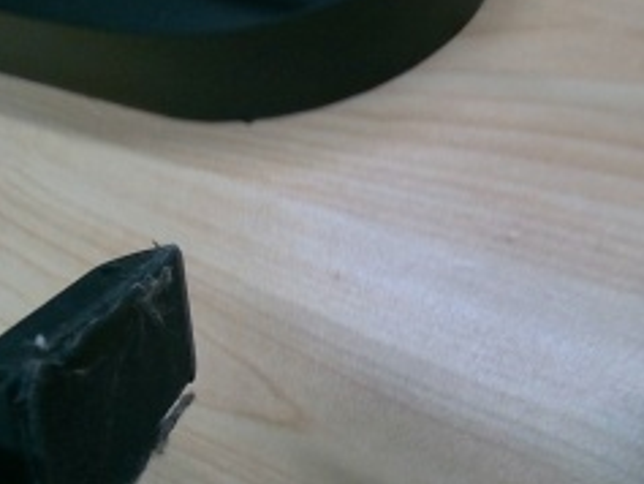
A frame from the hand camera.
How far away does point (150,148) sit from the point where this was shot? 0.178 metres
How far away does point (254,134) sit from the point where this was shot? 0.171 metres
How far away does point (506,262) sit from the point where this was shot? 0.128 metres
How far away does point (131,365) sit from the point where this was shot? 0.079 metres
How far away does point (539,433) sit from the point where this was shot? 0.106 metres
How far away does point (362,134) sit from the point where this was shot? 0.161 metres
